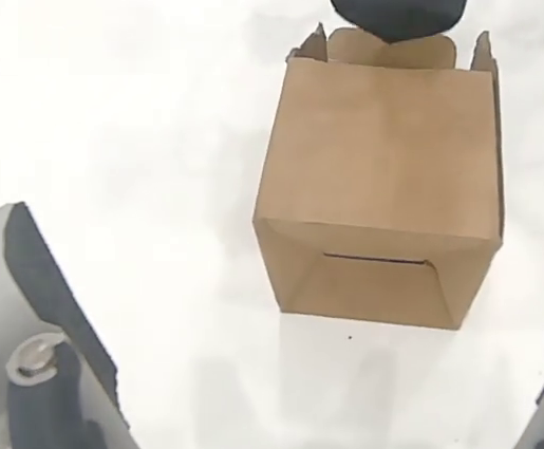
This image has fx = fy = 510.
> How much distance separates the camera from point (428, 434), in centimeters?
Approximately 19.4cm.
> Which object lies further away from the lens, the carton near (385, 182) or point (154, 437)?
Point (154, 437).
> How much distance separates the camera from point (34, 303), in centimeters?
Approximately 8.6cm.
> is point (399, 361) closer than 43cm to the camera
Yes.
> In three-dimensional space, how far apart are point (218, 318) and the carton near (385, 182), in centimeters?
Approximately 10.7cm.
